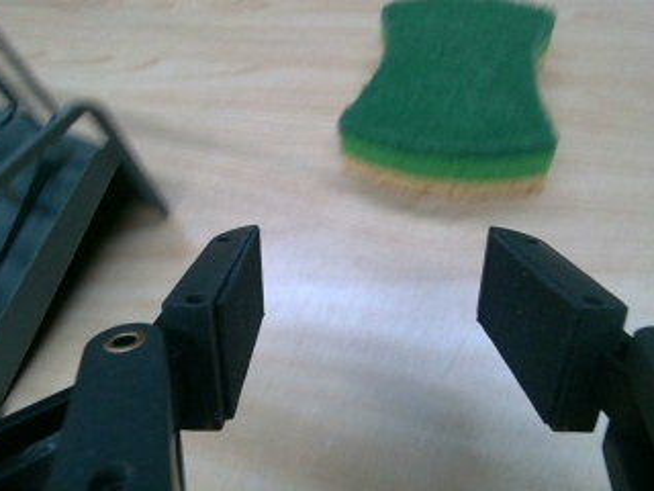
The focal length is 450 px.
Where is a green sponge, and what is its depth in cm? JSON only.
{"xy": [450, 97], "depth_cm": 16.3}
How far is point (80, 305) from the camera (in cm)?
16.4
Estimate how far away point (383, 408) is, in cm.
13.2
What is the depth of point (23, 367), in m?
0.153
